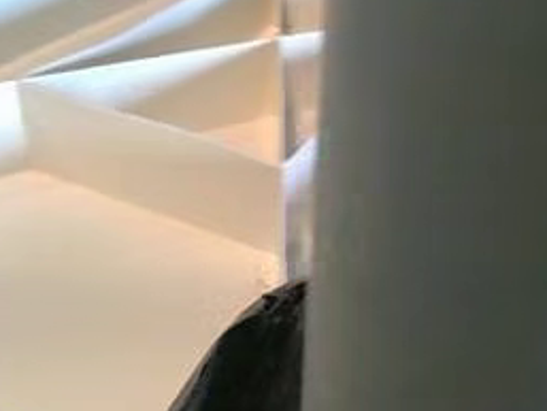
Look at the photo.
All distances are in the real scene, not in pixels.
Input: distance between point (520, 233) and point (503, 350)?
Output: 0.8 cm
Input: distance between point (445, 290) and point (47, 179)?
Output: 27.6 cm
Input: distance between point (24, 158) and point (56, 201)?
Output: 2.6 cm
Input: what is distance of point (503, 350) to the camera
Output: 5.2 cm
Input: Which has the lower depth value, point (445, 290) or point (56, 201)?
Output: point (445, 290)
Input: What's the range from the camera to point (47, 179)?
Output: 31.4 cm
